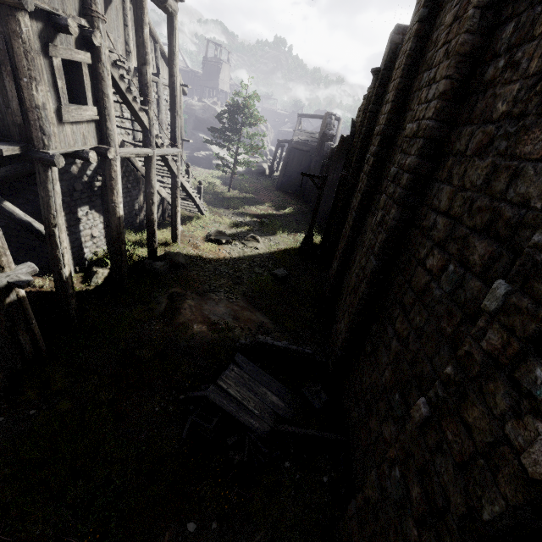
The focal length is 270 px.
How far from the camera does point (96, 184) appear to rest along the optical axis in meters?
10.9

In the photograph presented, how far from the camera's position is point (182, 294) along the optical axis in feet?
35.7

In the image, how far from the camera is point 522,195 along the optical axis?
121 inches

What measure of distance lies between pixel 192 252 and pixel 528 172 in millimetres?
13368

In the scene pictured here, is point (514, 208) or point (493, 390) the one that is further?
point (514, 208)

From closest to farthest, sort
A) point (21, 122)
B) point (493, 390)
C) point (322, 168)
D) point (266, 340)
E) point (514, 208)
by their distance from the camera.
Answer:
1. point (493, 390)
2. point (514, 208)
3. point (21, 122)
4. point (266, 340)
5. point (322, 168)

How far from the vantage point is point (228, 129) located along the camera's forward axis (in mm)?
21234

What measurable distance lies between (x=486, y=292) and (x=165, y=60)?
17.4 m

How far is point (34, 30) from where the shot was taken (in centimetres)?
575

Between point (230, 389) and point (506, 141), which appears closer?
point (506, 141)

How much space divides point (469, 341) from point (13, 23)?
9456 millimetres

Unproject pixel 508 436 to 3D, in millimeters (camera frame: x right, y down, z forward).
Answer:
(1870, 1303, 2133)

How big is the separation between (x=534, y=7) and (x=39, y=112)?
29.7ft

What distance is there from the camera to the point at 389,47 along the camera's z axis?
39.3 ft

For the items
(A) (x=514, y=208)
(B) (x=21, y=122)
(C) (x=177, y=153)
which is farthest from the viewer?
(C) (x=177, y=153)

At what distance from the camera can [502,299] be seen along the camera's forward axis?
98.0 inches

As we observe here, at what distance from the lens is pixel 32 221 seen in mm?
7379

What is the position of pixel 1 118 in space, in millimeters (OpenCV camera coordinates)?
(-6158, -3490, 6188)

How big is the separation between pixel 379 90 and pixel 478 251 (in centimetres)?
1241

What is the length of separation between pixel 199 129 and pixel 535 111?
128ft

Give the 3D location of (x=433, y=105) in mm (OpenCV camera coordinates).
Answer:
(3114, -3179, 5203)

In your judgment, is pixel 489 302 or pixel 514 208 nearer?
pixel 489 302

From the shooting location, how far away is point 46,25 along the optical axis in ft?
19.6
